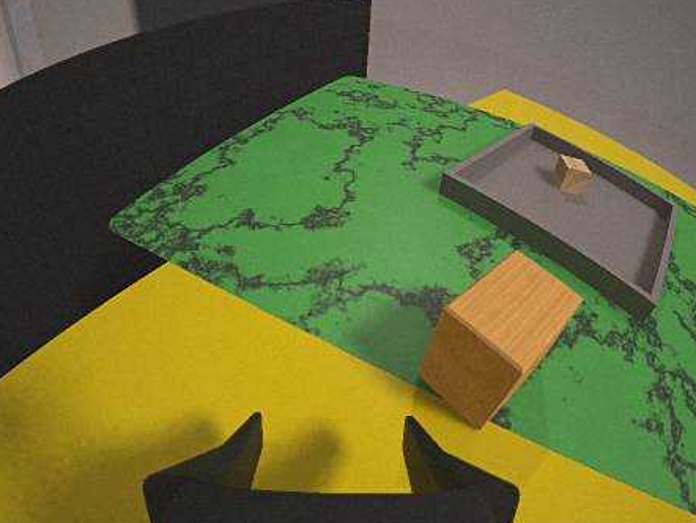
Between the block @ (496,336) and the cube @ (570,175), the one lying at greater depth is the cube.
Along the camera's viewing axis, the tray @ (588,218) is 367 millimeters out.
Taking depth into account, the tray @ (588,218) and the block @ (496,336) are 267 millimeters apart.
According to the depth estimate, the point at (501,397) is 182 millimeters from the camera.
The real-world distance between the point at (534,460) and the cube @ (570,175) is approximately 303 millimeters.
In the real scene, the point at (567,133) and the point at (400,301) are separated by 445 millimeters, point to point.
